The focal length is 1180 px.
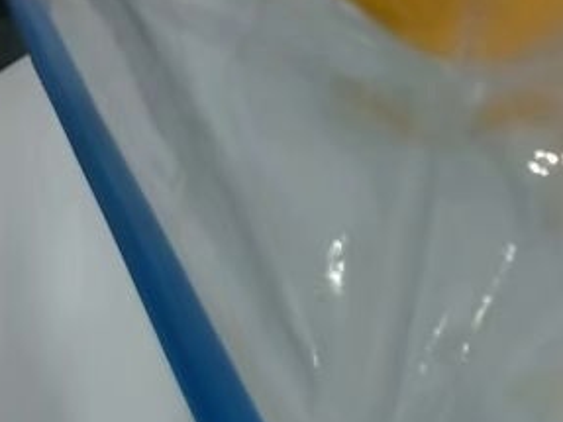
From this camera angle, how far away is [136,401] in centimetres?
42.7

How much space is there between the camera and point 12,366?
513 millimetres

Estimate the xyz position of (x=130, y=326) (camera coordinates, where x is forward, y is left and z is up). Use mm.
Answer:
(430, 55, -42)

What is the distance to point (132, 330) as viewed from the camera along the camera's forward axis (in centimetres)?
42.9

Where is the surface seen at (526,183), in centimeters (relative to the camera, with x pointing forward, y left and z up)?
(27.0, -5.6, 0.6)

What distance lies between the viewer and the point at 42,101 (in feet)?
1.598

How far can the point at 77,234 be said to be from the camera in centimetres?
46.3

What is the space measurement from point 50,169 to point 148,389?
11.1 cm

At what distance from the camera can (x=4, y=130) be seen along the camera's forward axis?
0.516 metres

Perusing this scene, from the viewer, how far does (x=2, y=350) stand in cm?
52.0

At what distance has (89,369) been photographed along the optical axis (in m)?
0.456

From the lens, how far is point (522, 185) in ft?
0.890

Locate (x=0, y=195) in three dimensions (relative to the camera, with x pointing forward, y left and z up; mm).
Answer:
(521, 121, 6)
